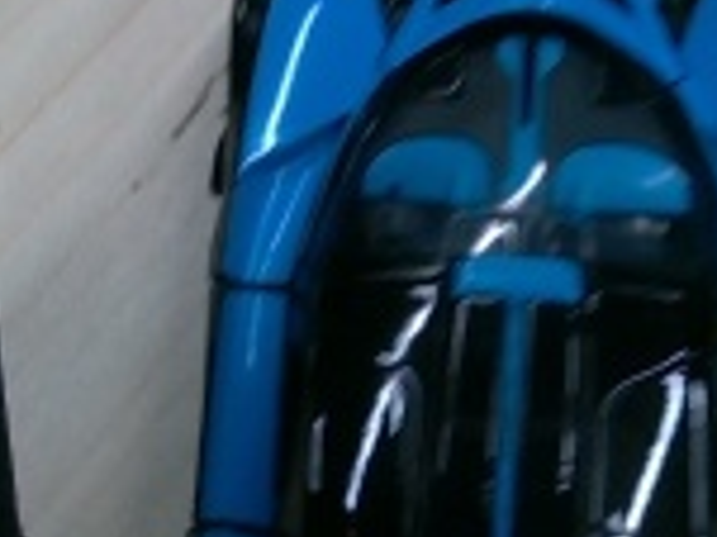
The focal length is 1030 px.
Distance from camera to the toy car at pixel (524, 363): does it exceed 2.9 inches? Return a boolean. True
Depth of the surface at (662, 515) from the viewer (inches)? Roughly is fine. Number only. 4
What's the depth of the surface at (429, 529) in this frame (inches)? Roughly is fine. Number only. 4
Could you check if the surface at (254, 268) is closer to the camera than 3 inches? Return a boolean. False
